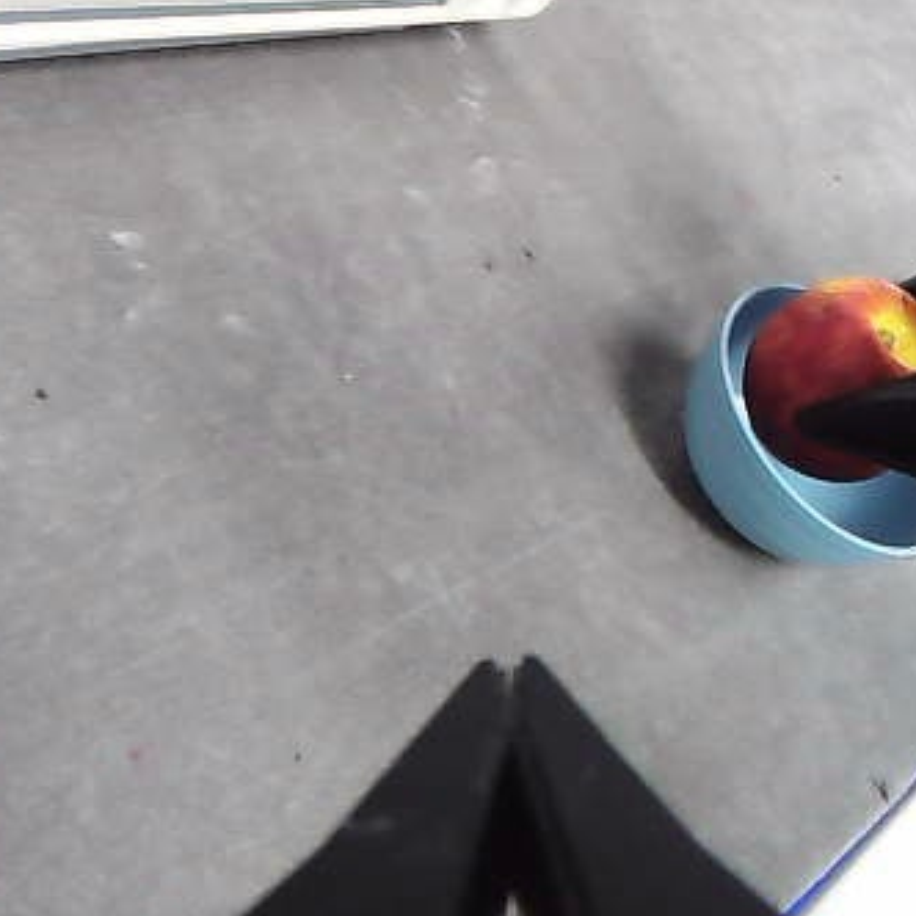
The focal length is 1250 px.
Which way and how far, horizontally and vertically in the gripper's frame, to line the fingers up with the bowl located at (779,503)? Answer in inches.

Shift 3.7 in right and 4.9 in down.

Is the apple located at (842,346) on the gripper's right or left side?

It's right for the apple located at (842,346).

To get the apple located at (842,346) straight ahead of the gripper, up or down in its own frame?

Shift down.

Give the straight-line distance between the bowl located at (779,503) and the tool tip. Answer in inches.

Something like 13.3 in.

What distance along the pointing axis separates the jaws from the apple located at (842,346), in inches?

About 13.1 in, forward only.

